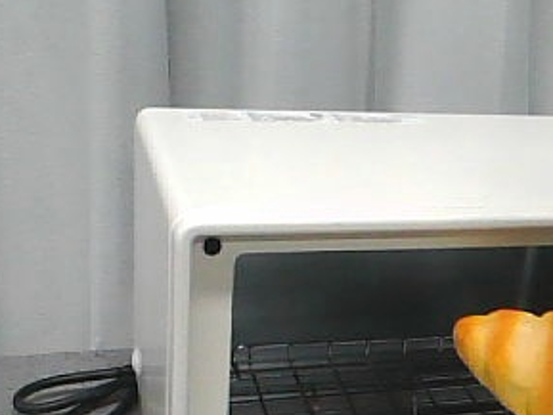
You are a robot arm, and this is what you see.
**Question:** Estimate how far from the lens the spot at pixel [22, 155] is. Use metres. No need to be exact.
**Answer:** 0.66m.

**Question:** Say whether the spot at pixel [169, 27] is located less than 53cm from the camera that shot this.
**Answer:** No.

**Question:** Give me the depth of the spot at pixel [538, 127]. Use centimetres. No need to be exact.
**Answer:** 59cm.

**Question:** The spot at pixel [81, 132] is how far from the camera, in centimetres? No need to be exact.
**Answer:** 66cm.

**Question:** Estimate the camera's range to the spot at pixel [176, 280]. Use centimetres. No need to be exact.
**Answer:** 39cm.

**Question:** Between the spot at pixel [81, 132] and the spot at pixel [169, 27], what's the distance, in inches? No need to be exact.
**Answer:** 4in.

